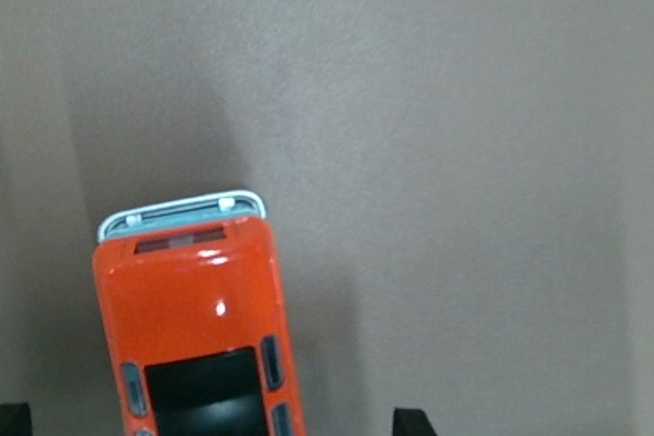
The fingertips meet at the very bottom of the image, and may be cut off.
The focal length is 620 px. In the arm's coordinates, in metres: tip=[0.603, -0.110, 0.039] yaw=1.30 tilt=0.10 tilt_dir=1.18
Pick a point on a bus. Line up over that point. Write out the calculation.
Bus: pixel (208, 397)
Spot straight below the gripper: (218, 424)
Offset right in the picture ≈ -0.003 m
Offset up in the picture ≈ 0.014 m
Picture right, in the arm's axes = (cos(yaw), sin(yaw)) = (cos(1.30), sin(1.30)) = (0.267, 0.964)
Picture up, in the arm's axes = (-sin(yaw), cos(yaw)) = (-0.964, 0.267)
Move = offset right · picture right + offset up · picture up = -0.003 · (0.267, 0.964) + 0.014 · (-0.964, 0.267) = (-0.014, 0.001) m
Goal = tip + move = (0.603, -0.110) + (-0.014, 0.001) = (0.589, -0.109) m
Length of the move = √((-0.014)² + 0.001²) = 0.014 m
Lined up before moving (within 0.02 m)? 0.014 < 0.02, so yes
